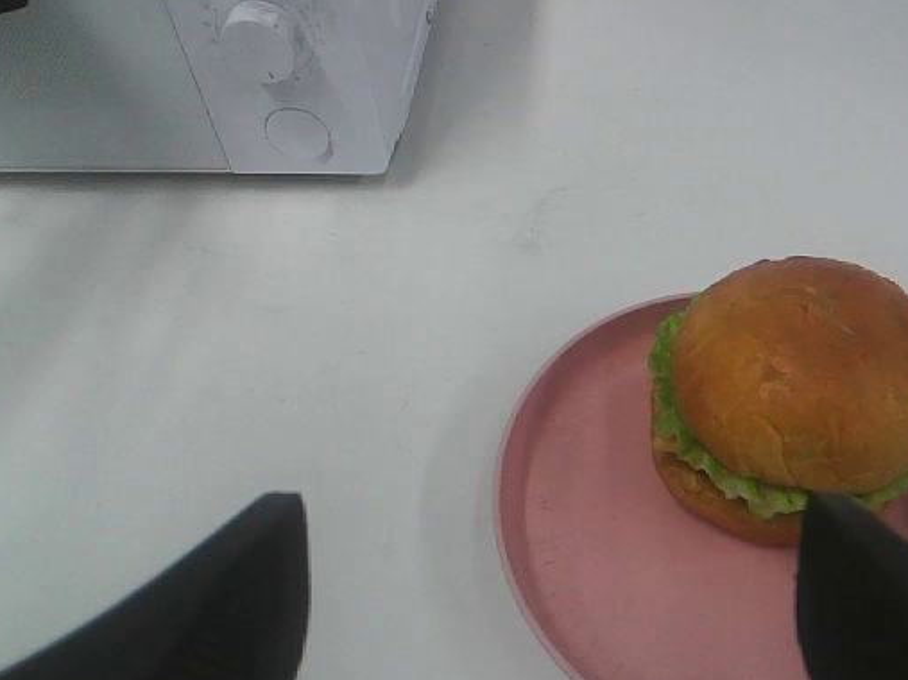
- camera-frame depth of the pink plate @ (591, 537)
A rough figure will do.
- The pink plate @ (591, 537) lies at roughly 380 millimeters from the camera.
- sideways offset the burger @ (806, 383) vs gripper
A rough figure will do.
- Measured left/right from the fingertips, the burger @ (806, 383) sits 89 millimeters right.
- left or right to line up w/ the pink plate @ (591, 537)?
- The lateral correction needed for the pink plate @ (591, 537) is to the right.
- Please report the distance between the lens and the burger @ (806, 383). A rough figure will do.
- The camera sees the burger @ (806, 383) at a depth of 305 millimeters.
